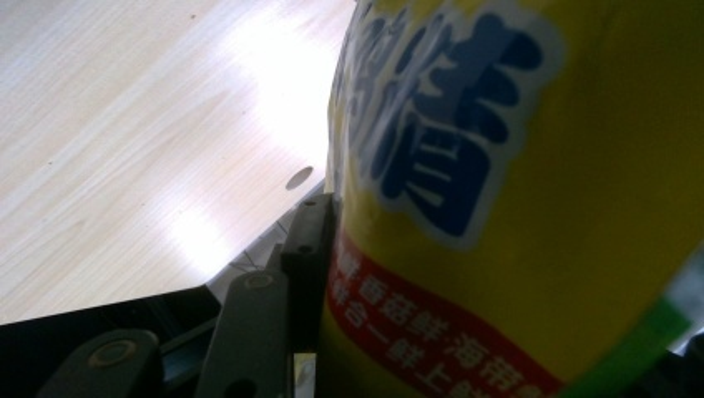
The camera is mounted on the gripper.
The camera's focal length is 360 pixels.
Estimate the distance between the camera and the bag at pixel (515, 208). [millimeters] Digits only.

51

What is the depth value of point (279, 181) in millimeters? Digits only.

441

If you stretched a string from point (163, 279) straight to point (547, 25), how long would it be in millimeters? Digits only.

456

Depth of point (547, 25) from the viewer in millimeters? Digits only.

46

